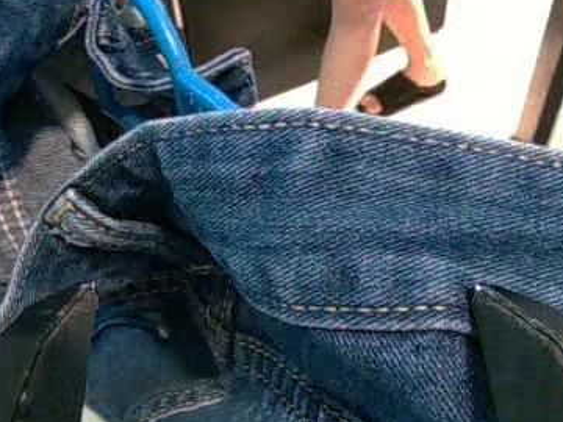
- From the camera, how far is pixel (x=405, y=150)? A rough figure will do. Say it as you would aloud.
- eleven centimetres
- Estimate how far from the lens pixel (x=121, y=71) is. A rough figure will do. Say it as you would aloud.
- twenty centimetres
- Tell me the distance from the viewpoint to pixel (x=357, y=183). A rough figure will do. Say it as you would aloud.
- eleven centimetres
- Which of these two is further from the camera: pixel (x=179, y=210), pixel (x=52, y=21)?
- pixel (x=52, y=21)
